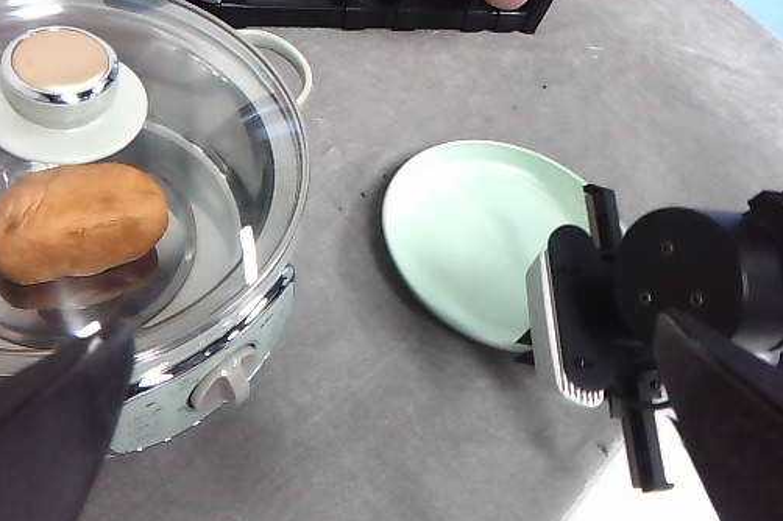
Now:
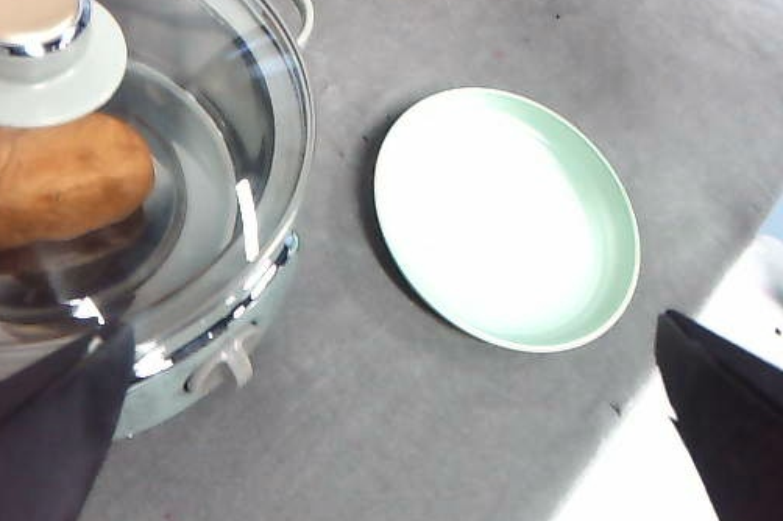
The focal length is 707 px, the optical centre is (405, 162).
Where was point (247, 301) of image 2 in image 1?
[242, 325]
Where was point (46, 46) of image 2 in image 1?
[79, 95]
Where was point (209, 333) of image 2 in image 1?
[208, 350]
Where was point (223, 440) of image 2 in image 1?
[225, 468]
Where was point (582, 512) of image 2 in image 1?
out of view
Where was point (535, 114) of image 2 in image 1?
[522, 173]
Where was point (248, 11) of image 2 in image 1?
[251, 71]
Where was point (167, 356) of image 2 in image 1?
[169, 370]
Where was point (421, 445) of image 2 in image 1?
[412, 478]
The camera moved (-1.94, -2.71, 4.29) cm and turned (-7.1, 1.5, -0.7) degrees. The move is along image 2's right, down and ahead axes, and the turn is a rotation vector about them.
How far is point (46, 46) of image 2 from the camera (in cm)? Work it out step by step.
Same point in image 1: (79, 95)
Lens distortion: small
With the camera's turn undone = (79, 95) rotated by (7.1, -1.5, 0.7) degrees = (51, -1)
Disparity in y = -1 - 46 = -47 px
Pixels from centre = -1 - 162 = -163 px
Depth = (focal length * move down - pixels from centre * move ahead) / disparity = (707 * (-2.71) - (-163) * 4.29) / (-47) = (-1915.97 - (-699.27)) / (-47) = -1216.7 / (-47) = 25.9 cm
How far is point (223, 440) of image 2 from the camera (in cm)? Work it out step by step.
Same point in image 1: (225, 468)
Lens distortion: small
With the camera's turn undone = (225, 468) rotated by (7.1, -1.5, 0.7) degrees = (210, 368)
Disparity in y = 368 - 440 = -72 px
Pixels from centre = 368 - 162 = 206 px
Depth = (focal length * move down - pixels from centre * move ahead) / disparity = (707 * (-2.71) - 206 * 4.29) / (-72) = (-1915.97 - 883.74) / (-72) = -2799.71 / (-72) = 38.9 cm
